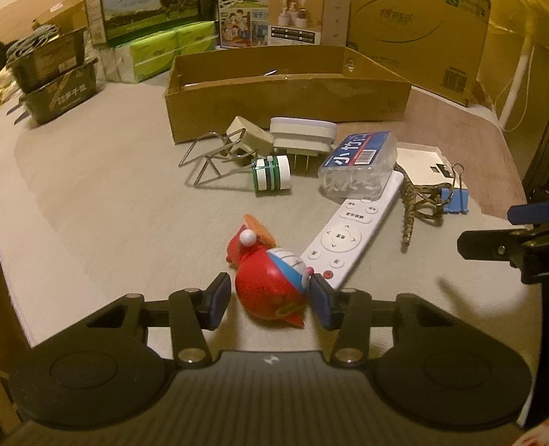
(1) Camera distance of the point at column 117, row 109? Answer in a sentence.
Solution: That's 377 mm.
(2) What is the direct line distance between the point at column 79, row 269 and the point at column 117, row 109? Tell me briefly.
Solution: About 325 mm apart.
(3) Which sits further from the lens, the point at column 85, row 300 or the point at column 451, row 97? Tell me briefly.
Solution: Farther: the point at column 451, row 97
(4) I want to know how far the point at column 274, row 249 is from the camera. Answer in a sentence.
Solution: It's about 152 mm away.
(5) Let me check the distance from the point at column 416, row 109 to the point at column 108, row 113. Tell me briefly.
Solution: Straight line: 545 mm.
